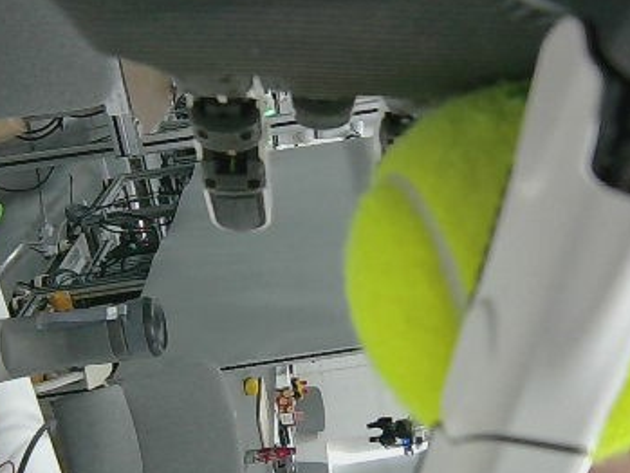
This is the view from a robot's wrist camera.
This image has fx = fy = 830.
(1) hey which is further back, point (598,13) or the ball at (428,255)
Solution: The ball at (428,255) is further away.
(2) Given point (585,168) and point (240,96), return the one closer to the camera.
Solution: Should be point (585,168).
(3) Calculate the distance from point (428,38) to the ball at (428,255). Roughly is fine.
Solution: It comes to 4 cm.
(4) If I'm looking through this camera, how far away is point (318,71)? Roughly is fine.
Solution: 10 cm or so.
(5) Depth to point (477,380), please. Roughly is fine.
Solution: Estimated at 9 cm.
